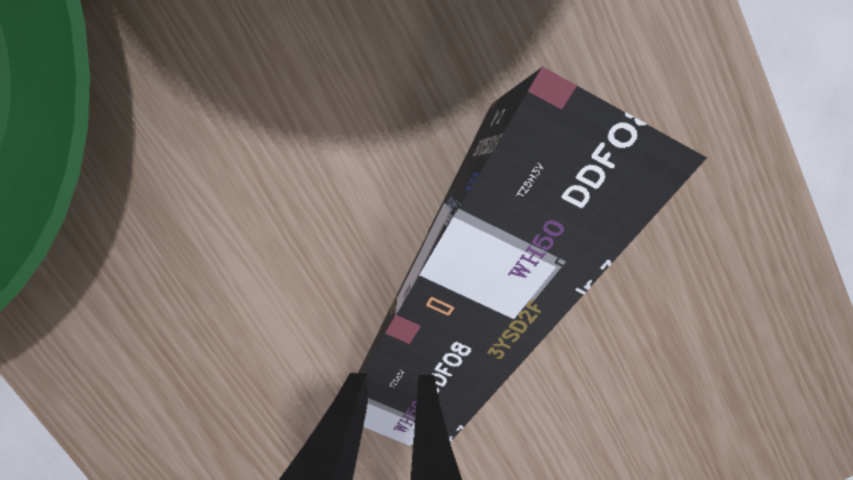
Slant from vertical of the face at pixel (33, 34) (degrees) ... 61
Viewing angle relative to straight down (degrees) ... 10
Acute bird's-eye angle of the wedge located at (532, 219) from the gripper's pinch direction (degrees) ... 65
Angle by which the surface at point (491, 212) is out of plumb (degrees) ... 67
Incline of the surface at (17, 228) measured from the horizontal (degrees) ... 32
